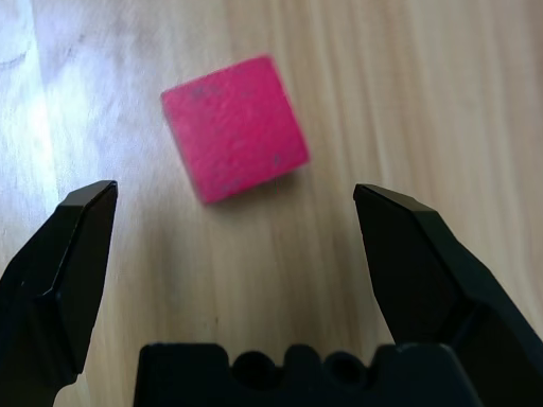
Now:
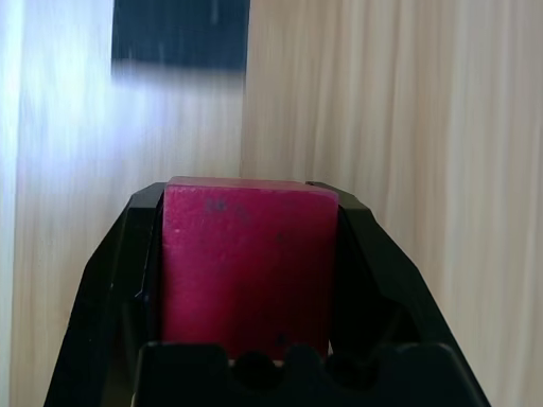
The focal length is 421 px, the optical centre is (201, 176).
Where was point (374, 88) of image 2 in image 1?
out of view
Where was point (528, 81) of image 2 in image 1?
out of view
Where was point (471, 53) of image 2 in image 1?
out of view
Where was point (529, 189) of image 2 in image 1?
out of view
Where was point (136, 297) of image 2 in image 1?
on the gripper
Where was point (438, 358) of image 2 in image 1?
on the gripper
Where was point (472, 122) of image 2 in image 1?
out of view
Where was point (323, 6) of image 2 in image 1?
out of view
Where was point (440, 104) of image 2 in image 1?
out of view
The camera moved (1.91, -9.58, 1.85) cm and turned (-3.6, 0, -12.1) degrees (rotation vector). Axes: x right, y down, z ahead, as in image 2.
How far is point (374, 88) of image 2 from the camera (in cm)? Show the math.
Same point in image 1: out of view, so can't triangulate
Depth by eye ≈ 16.9 cm
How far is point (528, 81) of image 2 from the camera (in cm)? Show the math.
Same point in image 1: out of view, so can't triangulate
Depth by eye ≈ 17.3 cm
